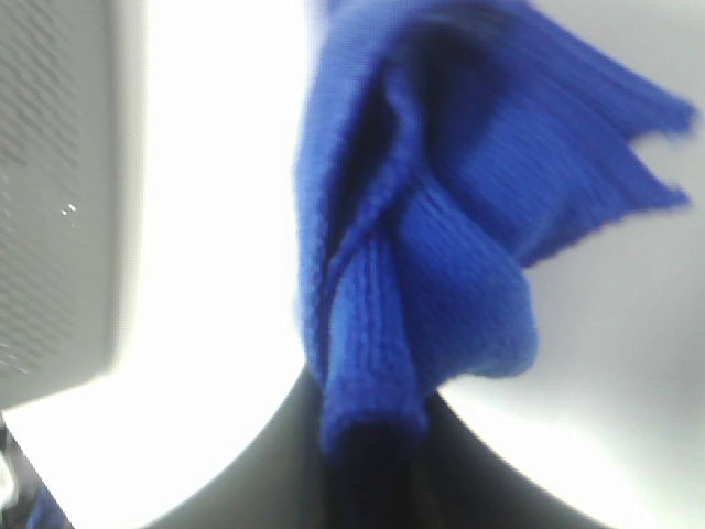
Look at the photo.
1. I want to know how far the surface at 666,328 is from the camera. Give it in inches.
7.5
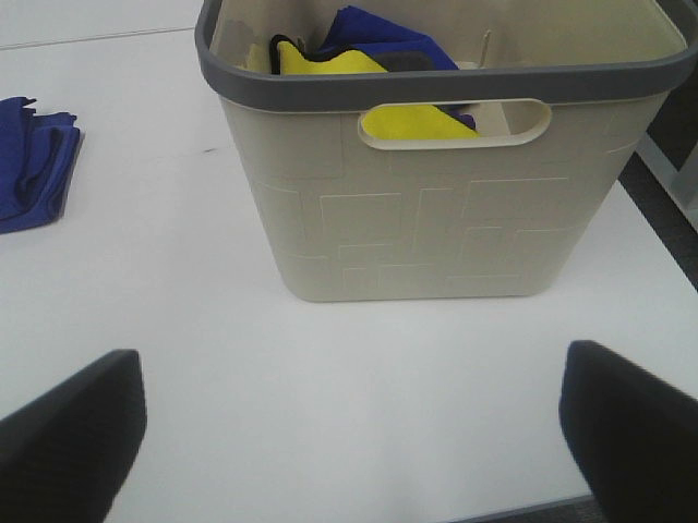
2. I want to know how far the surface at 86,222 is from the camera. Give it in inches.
19.8
